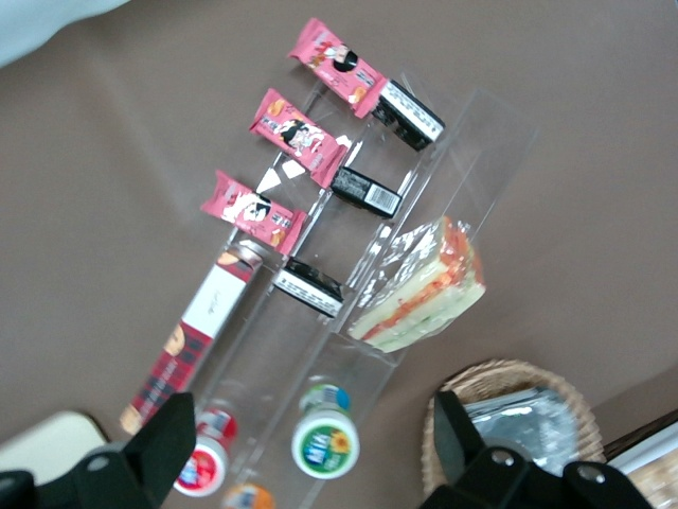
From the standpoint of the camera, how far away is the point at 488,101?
0.556 meters

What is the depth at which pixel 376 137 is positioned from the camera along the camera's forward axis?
551 mm

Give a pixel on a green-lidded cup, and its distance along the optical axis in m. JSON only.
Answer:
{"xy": [325, 441], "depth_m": 0.344}

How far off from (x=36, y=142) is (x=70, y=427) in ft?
1.294

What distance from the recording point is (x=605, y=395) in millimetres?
595

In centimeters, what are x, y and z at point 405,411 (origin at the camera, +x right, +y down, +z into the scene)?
(8.9, 22.6, 58.6)

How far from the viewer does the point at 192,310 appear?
0.452 m

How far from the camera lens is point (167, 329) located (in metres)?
0.565

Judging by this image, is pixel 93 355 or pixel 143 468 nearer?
pixel 143 468

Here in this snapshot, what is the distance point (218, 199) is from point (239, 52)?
210 mm

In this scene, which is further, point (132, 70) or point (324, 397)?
point (132, 70)

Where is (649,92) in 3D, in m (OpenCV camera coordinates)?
(0.425, -0.225, 0.562)

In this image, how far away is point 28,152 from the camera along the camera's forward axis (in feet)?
1.774

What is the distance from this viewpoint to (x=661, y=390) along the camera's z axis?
1.958 feet

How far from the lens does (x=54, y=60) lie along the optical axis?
20.99 inches

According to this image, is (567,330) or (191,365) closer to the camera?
(191,365)

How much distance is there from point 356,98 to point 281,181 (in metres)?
0.149

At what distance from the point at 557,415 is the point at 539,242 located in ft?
0.750
